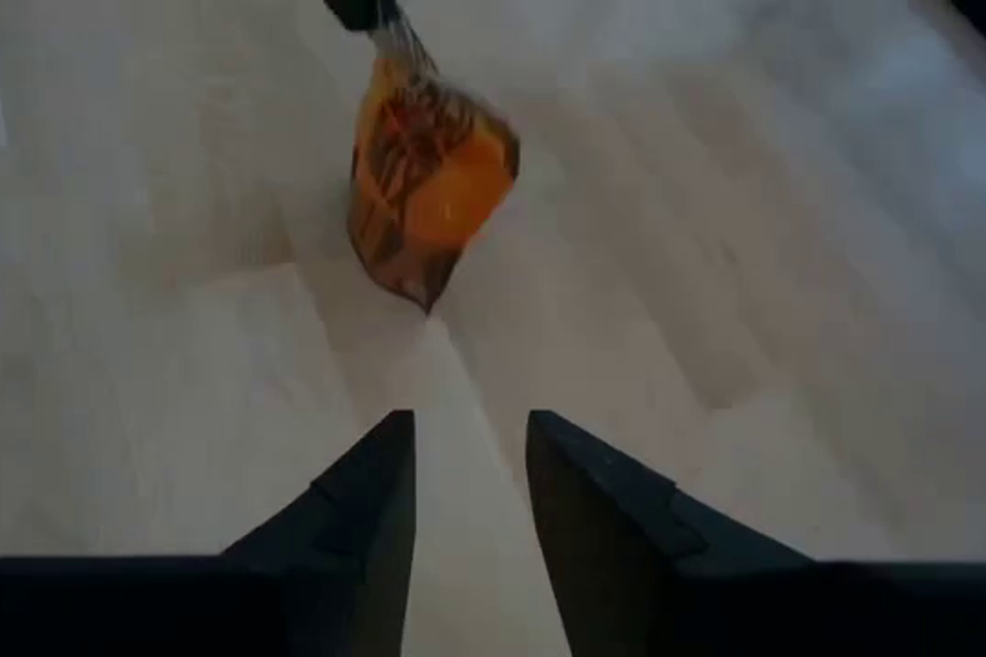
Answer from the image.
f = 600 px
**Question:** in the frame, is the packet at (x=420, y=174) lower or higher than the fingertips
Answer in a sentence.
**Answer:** The packet at (x=420, y=174) is higher in the frame.

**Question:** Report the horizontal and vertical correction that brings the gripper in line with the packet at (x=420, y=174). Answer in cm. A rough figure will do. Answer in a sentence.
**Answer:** Shift it 1cm left and 4cm up.

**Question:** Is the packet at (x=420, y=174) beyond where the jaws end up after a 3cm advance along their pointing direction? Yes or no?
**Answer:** yes

